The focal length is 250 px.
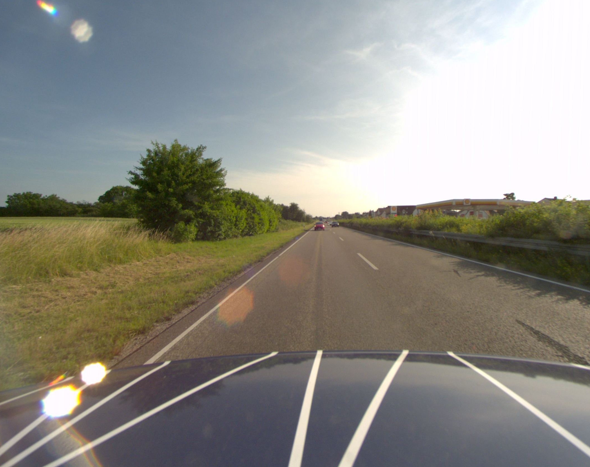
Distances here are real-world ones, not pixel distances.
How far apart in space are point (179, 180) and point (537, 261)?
20.1 metres

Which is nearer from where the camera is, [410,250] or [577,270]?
[577,270]

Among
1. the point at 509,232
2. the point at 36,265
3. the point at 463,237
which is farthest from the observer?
the point at 463,237

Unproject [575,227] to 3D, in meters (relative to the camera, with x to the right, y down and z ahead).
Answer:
(7.74, -0.14, 6.26)

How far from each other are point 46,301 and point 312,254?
9.01 meters

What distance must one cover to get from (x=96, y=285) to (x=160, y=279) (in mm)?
1554

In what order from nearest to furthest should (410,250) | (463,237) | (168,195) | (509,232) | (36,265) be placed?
(36,265) → (509,232) → (463,237) → (410,250) → (168,195)

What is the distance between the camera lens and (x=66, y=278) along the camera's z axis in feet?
24.3

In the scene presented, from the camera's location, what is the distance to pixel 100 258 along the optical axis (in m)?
8.96

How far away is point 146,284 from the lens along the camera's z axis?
336 inches

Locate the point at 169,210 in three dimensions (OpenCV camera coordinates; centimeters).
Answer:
(-836, -160, 1801)

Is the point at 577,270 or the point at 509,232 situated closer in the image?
the point at 577,270

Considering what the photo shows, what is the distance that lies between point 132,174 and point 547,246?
2111 centimetres

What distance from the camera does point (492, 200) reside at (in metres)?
42.9

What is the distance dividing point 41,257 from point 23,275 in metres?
0.71

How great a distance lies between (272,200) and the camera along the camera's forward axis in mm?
51583

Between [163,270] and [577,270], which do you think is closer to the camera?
[577,270]

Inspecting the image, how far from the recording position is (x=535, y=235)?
24.2 ft

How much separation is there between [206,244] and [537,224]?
55.1 ft

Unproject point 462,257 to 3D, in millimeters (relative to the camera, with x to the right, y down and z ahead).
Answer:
(7020, 1001, 10022)

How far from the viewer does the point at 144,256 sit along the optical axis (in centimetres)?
1062

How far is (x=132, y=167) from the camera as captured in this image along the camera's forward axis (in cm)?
1815

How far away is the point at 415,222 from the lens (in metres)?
20.2
